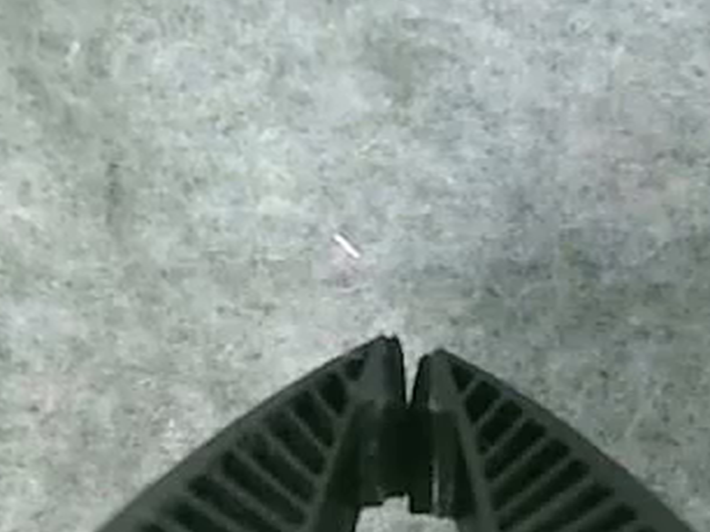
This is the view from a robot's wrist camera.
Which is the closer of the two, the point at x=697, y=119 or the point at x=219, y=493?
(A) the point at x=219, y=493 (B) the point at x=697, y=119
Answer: A
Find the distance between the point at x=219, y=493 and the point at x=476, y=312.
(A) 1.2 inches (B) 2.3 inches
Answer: B
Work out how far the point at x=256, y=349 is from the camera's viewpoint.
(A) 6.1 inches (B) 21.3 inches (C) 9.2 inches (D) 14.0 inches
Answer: A
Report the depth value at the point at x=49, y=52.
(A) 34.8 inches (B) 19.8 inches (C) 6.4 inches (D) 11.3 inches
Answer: C
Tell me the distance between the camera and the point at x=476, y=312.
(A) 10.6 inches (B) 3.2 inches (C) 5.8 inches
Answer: C
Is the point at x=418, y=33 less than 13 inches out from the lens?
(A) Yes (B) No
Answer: A
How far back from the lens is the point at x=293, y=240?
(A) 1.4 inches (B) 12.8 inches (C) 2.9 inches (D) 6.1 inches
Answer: D
